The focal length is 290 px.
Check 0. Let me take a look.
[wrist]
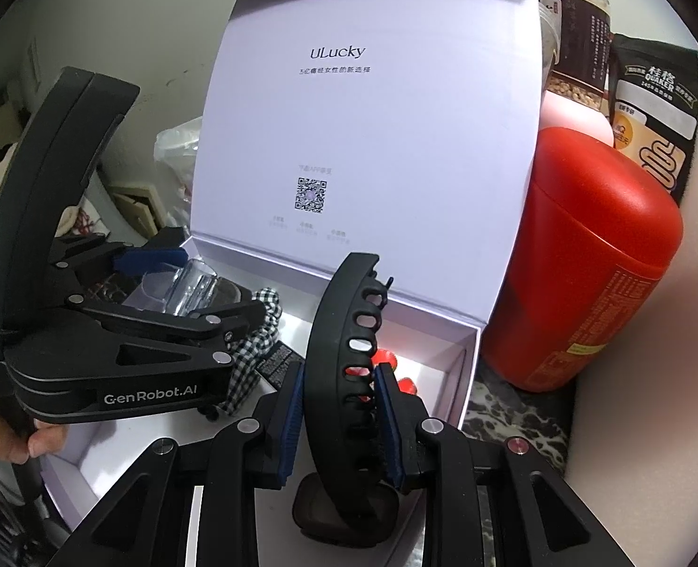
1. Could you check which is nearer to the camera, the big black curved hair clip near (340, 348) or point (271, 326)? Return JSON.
{"result": "big black curved hair clip near (340, 348)"}
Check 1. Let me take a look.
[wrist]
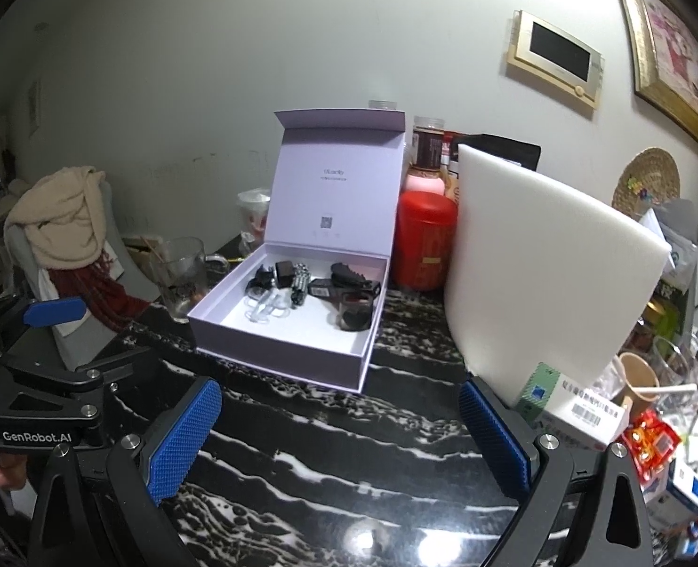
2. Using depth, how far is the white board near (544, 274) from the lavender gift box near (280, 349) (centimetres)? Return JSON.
{"result_cm": 27.8}
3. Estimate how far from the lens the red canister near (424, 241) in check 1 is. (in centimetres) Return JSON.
{"result_cm": 43.5}
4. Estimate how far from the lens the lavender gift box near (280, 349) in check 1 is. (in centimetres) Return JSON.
{"result_cm": 30.3}
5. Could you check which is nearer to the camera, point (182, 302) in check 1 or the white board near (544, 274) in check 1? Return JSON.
{"result": "white board near (544, 274) in check 1"}
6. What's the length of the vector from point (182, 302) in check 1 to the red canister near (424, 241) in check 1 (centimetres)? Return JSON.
{"result_cm": 37.3}
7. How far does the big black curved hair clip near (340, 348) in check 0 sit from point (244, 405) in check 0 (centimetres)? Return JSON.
{"result_cm": 9.5}
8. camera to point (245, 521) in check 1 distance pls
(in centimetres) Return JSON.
{"result_cm": 17.5}
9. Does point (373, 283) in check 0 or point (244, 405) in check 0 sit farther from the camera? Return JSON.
{"result": "point (244, 405) in check 0"}
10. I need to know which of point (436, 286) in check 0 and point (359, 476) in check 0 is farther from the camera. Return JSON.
{"result": "point (436, 286) in check 0"}
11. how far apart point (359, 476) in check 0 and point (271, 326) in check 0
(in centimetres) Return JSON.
{"result_cm": 12.1}
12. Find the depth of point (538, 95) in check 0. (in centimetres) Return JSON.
{"result_cm": 9.7}
